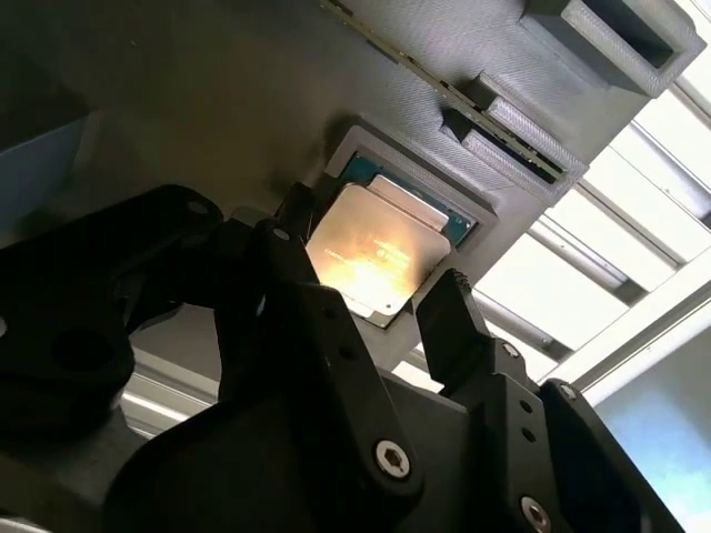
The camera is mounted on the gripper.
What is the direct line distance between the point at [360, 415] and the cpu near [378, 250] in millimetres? 86 mm
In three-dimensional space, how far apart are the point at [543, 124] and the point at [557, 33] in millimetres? 28 mm
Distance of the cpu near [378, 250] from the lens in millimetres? 149 mm
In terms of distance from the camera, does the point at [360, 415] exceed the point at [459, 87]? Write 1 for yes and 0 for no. 0
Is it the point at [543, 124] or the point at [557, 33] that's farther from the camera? the point at [543, 124]
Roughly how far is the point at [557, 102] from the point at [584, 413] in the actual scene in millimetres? 91 mm
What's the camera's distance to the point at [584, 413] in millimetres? 102 mm
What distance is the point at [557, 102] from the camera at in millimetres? 133 mm
